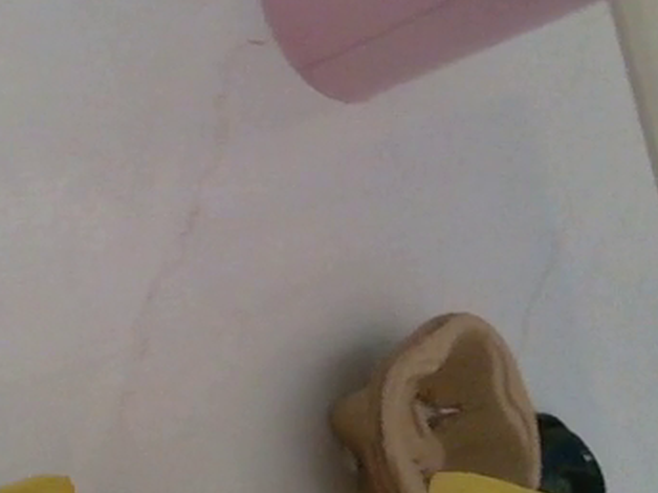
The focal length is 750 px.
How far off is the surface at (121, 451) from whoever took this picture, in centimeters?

27.6

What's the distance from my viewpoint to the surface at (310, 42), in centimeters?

36.5

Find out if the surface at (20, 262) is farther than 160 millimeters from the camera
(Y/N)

Y.

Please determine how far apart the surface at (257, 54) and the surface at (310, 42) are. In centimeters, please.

2.7

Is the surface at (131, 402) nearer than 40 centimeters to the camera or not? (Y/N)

Y.

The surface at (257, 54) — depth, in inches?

14.2

